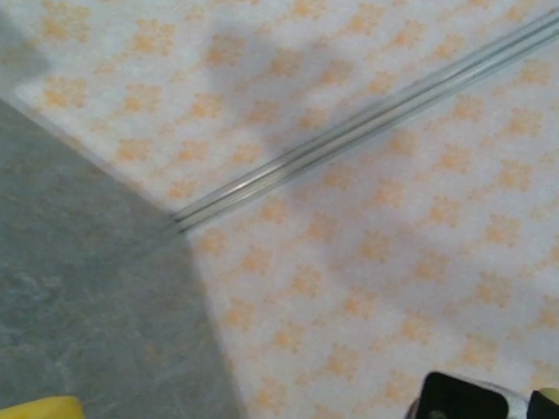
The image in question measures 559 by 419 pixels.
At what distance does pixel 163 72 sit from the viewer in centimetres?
64.2

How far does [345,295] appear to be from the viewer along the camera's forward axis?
2.585ft

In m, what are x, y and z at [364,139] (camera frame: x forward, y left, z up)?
(0.874, -0.148, 0.122)

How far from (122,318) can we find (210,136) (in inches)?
13.03

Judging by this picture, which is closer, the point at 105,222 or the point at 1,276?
the point at 1,276

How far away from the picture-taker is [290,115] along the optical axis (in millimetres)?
806

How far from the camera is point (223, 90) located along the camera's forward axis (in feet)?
2.321

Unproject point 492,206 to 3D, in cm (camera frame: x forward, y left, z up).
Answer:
(76.6, -33.1, 0.4)

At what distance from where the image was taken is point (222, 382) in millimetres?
706

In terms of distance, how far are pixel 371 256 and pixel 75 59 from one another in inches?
19.60

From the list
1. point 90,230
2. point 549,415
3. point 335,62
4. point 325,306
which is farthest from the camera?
point 325,306

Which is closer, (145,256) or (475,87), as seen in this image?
(145,256)

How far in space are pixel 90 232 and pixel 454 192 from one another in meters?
0.541

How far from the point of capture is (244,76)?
2.289 ft

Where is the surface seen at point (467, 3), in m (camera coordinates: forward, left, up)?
(0.742, -0.278, 0.305)

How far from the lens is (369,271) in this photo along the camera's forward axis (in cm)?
79.1

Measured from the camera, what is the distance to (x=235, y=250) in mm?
879

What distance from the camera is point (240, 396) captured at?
0.771 metres

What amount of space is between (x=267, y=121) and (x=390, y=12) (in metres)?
0.239

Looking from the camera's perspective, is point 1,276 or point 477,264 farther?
point 477,264

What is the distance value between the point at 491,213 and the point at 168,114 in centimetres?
50.2

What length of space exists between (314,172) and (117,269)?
40.9cm

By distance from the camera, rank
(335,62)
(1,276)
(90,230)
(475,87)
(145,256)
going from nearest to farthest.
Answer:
(1,276), (90,230), (145,256), (335,62), (475,87)
